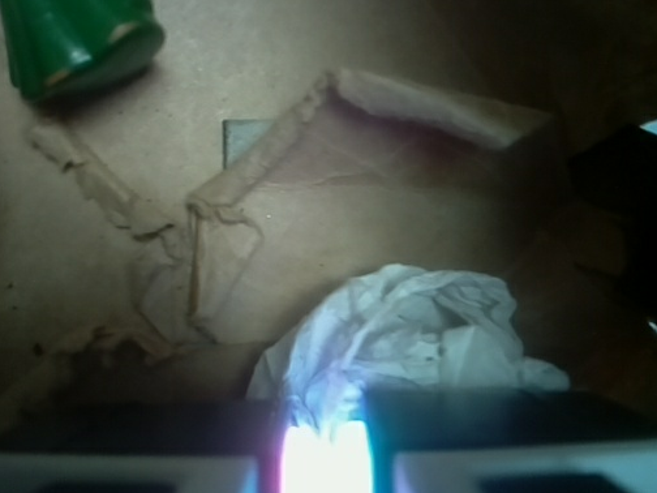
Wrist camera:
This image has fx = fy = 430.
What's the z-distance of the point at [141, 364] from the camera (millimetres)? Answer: 68
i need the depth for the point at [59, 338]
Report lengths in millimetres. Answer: 65
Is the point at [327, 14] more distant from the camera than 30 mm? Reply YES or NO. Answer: YES
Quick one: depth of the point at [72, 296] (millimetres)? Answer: 66
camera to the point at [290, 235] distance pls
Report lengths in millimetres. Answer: 75
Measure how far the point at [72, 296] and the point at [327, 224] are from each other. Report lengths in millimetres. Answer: 44
